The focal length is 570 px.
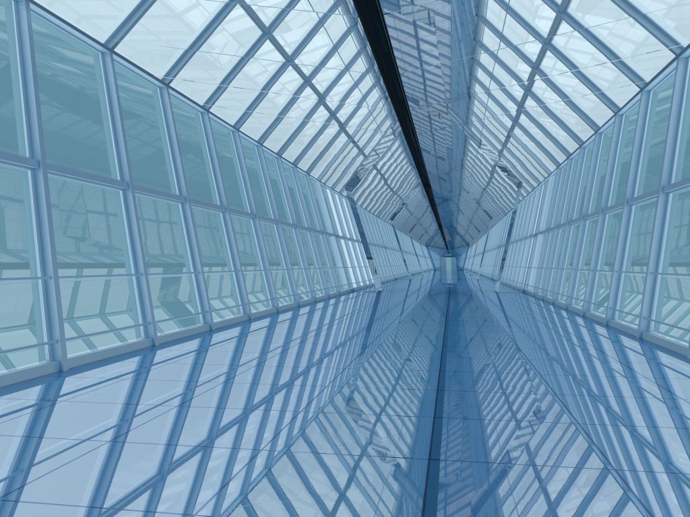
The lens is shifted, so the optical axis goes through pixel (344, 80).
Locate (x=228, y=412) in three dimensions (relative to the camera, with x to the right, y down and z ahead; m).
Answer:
(-0.88, 2.52, 4.32)

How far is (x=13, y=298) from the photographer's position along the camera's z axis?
3875 cm

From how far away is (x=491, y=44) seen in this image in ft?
24.4

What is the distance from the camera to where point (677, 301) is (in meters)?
22.4

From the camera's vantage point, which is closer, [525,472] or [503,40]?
[525,472]

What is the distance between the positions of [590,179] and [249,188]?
352 inches

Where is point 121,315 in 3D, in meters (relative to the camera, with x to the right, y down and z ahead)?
(-13.20, 13.87, 33.72)

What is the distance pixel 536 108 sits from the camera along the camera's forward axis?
450 inches

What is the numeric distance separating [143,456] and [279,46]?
4.93m

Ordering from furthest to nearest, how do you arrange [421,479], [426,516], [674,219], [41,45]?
1. [41,45]
2. [674,219]
3. [421,479]
4. [426,516]

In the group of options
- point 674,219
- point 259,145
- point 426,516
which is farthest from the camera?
point 674,219

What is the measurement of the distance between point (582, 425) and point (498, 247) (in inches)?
1552

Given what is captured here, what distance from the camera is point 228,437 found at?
371cm

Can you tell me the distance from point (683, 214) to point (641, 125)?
647 inches

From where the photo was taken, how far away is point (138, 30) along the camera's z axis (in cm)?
805

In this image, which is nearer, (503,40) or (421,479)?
(421,479)

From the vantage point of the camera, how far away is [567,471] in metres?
3.10

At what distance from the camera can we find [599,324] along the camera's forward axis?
10.7 metres

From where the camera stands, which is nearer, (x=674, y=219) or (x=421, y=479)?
(x=421, y=479)

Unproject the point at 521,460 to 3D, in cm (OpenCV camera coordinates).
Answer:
(101, 218, 327)

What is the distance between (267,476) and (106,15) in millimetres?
6184

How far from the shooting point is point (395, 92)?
29.8 ft

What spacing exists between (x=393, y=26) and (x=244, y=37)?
7.12ft
